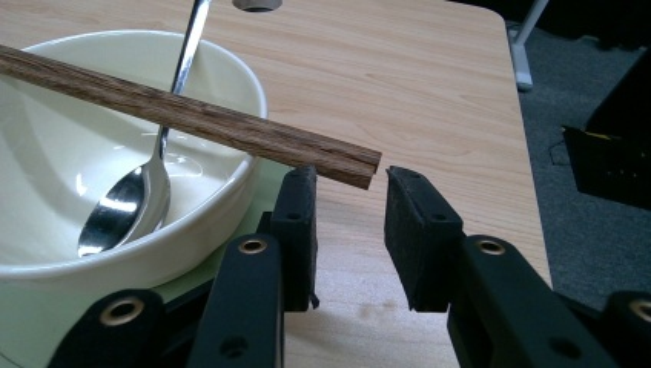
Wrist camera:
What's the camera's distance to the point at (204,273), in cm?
15 centimeters from the camera.
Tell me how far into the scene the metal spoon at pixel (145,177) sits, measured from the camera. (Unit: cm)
It's 15 centimeters away.
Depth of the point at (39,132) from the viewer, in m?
Roughly 0.15 meters.
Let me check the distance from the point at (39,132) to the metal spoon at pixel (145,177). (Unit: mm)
I get 53 millimeters.
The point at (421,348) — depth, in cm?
Somewhere near 14 centimeters.
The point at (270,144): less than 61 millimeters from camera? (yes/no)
no
